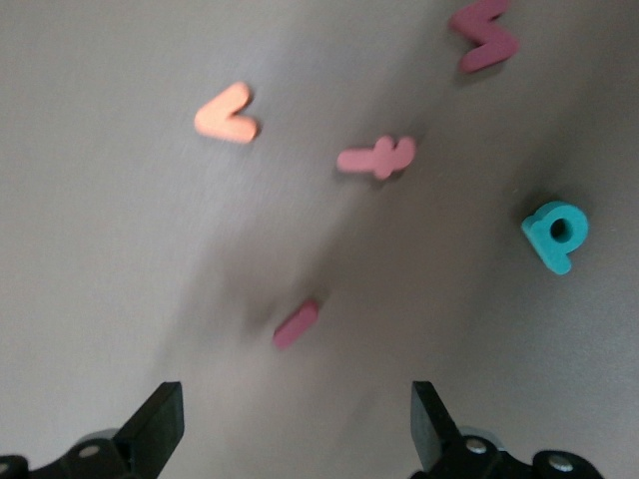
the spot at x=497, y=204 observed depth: 181 mm.
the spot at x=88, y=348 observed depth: 204 mm.
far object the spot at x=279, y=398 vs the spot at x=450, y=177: The spot at x=279, y=398.
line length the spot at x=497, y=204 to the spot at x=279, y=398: 151 mm.
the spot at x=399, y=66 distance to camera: 165 mm.
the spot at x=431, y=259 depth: 189 mm.
